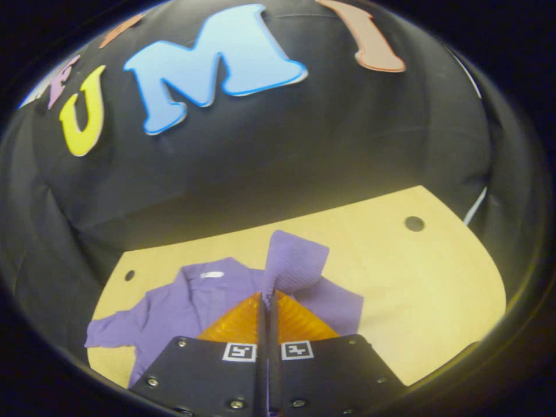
**Which object lies further away from the lens, point (266, 116) or point (153, 175)?
A: point (153, 175) B: point (266, 116)**
A

**Estimate the distance between the camera and point (177, 104).
A: 17.1 centimeters B: 88.2 centimeters C: 51.0 centimeters D: 29.5 centimeters**
D

**Point (228, 295) and point (242, 146): which one is nearer to the camera?
A: point (242, 146) B: point (228, 295)**
B

